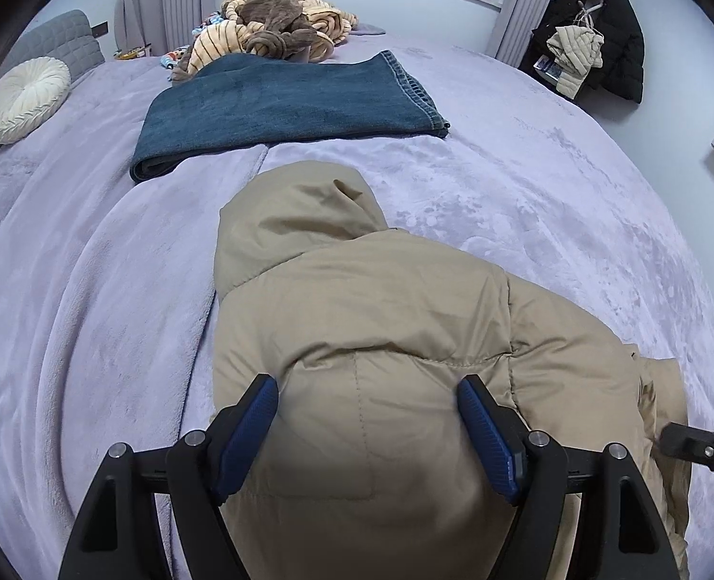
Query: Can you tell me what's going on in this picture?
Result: Black grippers with blue pads are at a tan padded garment lying on a bed, with folded denim and a pile of other fabric further back.
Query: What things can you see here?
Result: Tan padded garment, folded denim, bed, round cushion, fabric pile, grippers, hanging black coat
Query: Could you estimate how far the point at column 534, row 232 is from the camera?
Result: about 26.6 cm
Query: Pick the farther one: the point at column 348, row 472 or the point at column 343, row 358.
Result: the point at column 343, row 358
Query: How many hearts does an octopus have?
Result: An octopus has three hearts.
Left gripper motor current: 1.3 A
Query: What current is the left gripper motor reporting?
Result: The left gripper motor is reporting 1.3 A.
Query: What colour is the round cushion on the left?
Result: The round cushion is cream.
